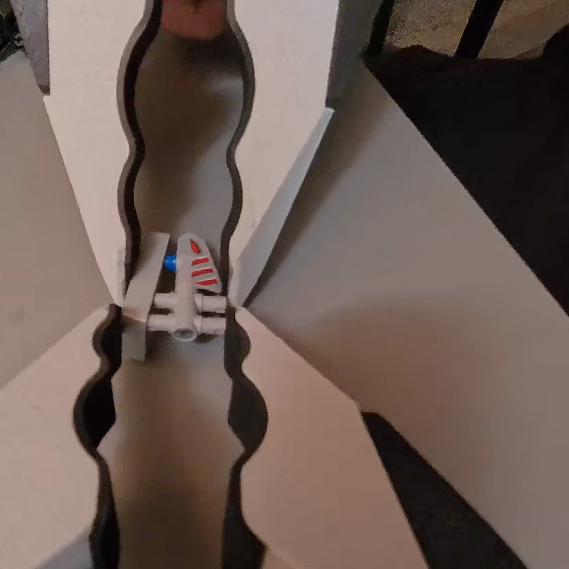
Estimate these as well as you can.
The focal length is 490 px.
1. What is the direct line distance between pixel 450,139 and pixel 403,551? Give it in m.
The actual distance between pixel 450,139 and pixel 403,551 is close to 0.246 meters.
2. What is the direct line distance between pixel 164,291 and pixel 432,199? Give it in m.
The actual distance between pixel 164,291 and pixel 432,199 is close to 0.094 meters.
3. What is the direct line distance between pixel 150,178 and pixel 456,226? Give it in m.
The actual distance between pixel 150,178 and pixel 456,226 is close to 0.106 meters.
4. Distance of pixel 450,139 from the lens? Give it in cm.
Pixel 450,139 is at a depth of 28.5 centimeters.
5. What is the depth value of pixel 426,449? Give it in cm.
In camera coordinates, pixel 426,449 has a depth of 14.6 centimeters.
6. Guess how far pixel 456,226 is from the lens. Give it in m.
Pixel 456,226 sits 0.180 meters from the camera.
